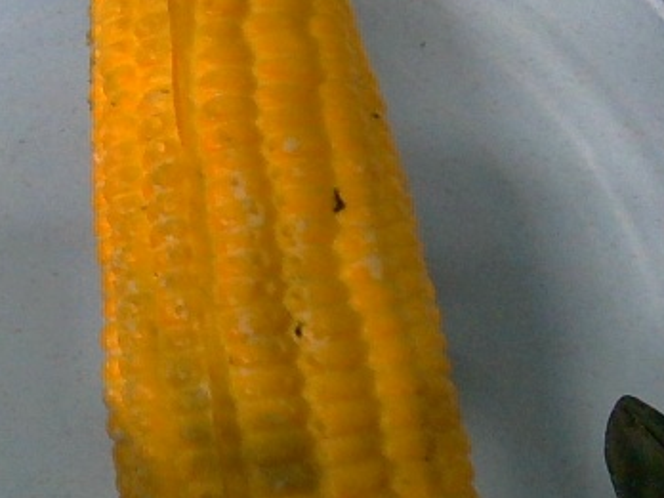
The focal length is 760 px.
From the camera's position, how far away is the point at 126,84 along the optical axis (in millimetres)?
107

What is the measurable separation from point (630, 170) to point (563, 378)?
4.1 cm

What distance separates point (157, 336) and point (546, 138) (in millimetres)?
91

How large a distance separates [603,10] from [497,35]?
0.063 feet

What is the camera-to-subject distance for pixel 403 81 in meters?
0.154

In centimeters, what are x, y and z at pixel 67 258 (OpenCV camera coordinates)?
(-4.9, 0.2, 13.7)

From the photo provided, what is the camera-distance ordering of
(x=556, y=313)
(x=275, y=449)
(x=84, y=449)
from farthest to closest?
(x=556, y=313)
(x=84, y=449)
(x=275, y=449)

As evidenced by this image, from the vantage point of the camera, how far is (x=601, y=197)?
0.497 ft

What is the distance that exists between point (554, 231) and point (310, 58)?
0.066 m

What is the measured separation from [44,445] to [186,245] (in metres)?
0.056

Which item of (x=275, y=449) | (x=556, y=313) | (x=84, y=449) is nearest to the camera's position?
(x=275, y=449)

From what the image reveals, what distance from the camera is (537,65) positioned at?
0.502 feet

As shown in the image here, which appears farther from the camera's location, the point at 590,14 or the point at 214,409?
the point at 590,14

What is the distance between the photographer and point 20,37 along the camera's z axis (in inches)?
5.64

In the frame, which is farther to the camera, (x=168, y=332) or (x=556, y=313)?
(x=556, y=313)

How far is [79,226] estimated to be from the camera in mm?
139

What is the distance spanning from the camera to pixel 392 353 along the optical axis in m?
0.098

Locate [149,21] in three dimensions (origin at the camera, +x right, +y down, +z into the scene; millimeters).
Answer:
(-26, -33, 108)

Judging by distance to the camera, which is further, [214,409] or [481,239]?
[481,239]

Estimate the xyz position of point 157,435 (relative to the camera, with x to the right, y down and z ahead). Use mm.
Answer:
(-22, 24, 94)

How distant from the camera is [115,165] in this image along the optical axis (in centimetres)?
10.5

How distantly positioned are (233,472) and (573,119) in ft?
0.325

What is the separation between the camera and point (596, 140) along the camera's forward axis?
0.498 ft
